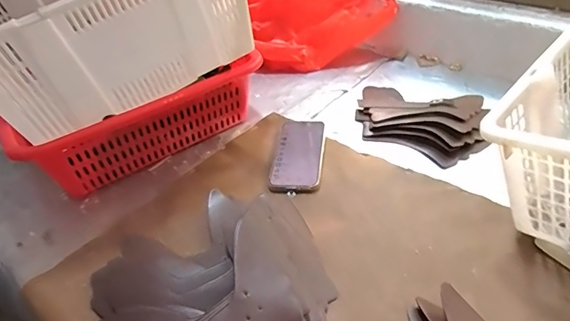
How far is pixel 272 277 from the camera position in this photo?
0.424m

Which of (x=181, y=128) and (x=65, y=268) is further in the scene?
(x=181, y=128)

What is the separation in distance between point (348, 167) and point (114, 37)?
0.360 metres

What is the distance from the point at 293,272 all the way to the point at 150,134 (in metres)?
0.325

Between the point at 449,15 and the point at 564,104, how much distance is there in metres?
0.344

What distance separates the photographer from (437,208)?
53.5 centimetres

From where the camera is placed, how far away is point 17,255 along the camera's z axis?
56.4 cm

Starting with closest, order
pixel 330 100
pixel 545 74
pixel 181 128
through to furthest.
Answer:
pixel 545 74 < pixel 181 128 < pixel 330 100

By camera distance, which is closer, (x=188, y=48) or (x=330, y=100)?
(x=188, y=48)

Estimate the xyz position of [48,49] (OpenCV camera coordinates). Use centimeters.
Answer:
(-26.1, -12.3, 46.2)

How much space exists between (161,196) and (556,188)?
1.644ft

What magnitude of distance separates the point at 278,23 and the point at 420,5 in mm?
301

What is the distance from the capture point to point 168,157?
2.237ft

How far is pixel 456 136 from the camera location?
61.9 centimetres

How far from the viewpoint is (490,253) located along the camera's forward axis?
47.3cm

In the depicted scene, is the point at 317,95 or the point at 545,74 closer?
the point at 545,74

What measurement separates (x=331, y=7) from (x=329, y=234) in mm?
571

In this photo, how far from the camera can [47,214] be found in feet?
1.978

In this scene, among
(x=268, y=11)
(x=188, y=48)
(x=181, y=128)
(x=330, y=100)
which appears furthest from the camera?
(x=268, y=11)

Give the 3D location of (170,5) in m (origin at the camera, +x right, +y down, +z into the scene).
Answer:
(-0.144, -0.195, 0.521)

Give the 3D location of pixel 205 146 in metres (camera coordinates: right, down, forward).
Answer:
(-0.134, -0.024, 0.699)

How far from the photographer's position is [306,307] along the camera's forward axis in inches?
16.23

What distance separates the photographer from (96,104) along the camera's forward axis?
1.812 ft
